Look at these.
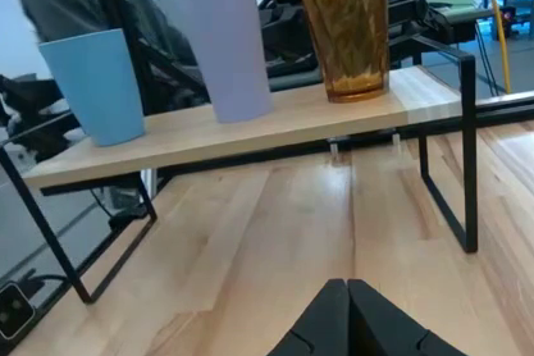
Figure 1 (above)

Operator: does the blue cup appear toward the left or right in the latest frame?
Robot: Left
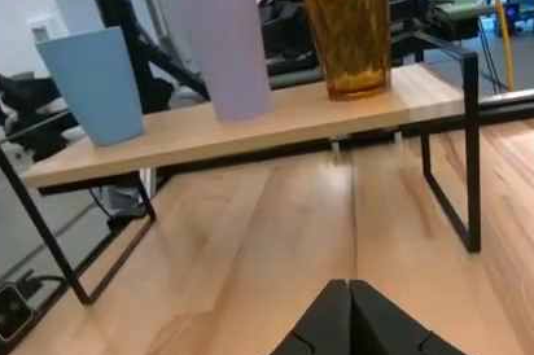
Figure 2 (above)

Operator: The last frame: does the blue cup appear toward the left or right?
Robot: Left
